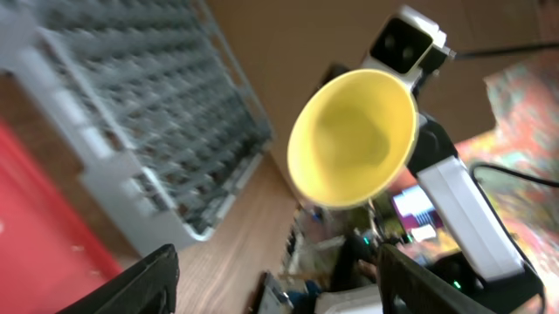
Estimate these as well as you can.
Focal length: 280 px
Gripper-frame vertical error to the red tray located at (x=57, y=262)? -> 17.9 centimeters down
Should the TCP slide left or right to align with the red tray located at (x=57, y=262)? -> Left
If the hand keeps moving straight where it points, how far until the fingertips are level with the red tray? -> 16.5 centimeters
